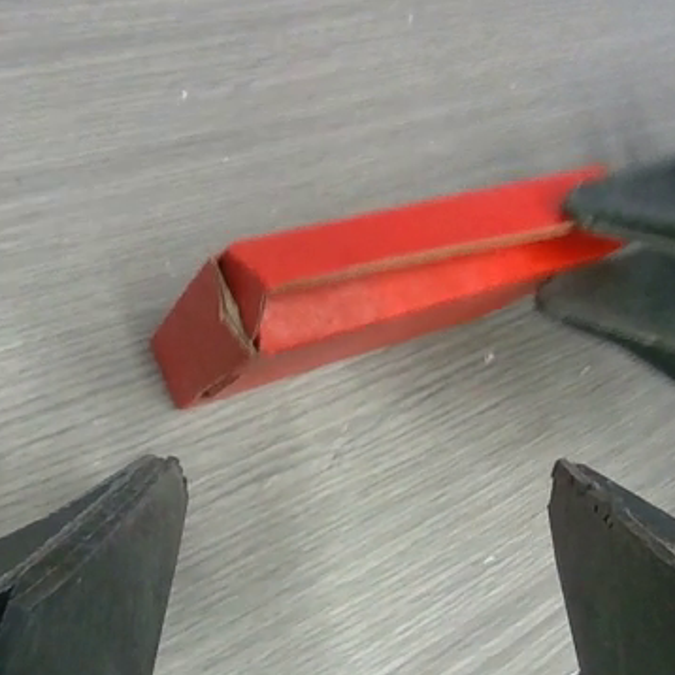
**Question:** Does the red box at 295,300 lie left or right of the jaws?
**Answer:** Left

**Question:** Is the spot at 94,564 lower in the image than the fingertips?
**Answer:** Yes

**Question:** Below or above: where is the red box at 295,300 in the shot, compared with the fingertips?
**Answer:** Above

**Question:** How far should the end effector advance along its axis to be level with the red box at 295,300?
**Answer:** 3.9 cm

